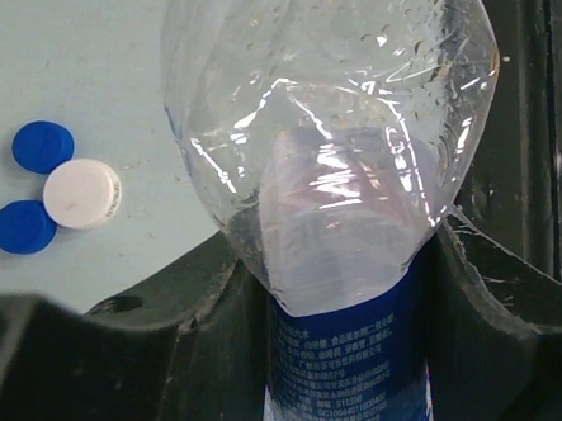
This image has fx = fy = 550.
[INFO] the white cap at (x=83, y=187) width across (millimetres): 42
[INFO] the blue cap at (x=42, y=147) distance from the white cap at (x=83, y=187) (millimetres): 33
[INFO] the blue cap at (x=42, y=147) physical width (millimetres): 33
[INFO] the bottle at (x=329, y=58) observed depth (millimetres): 88
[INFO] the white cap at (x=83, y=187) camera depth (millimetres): 306
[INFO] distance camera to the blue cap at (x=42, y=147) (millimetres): 309
